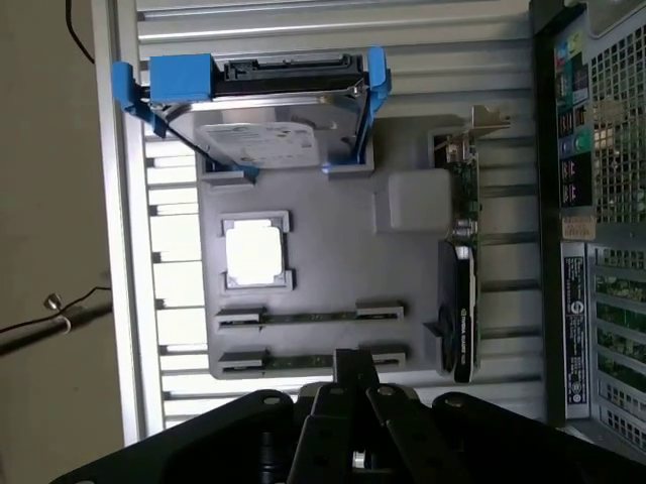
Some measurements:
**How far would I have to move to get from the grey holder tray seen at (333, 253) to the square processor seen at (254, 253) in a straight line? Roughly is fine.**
The 3D distance between the grey holder tray seen at (333, 253) and the square processor seen at (254, 253) comes to 6 cm.

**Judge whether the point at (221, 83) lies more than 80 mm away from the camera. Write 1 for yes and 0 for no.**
1

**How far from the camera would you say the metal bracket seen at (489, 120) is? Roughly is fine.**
The distance from the camera to the metal bracket seen at (489, 120) is 20 cm.

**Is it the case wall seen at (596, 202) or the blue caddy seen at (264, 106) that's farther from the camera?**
As for the case wall seen at (596, 202) and the blue caddy seen at (264, 106), the farther away is the case wall.

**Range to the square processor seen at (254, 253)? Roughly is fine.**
From the viewpoint of this photo, the square processor seen at (254, 253) is 31 cm away.

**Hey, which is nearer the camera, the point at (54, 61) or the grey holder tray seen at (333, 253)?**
Comparing the point at (54, 61) and the grey holder tray seen at (333, 253), the smaller distance from the camera belongs to the grey holder tray seen at (333, 253).

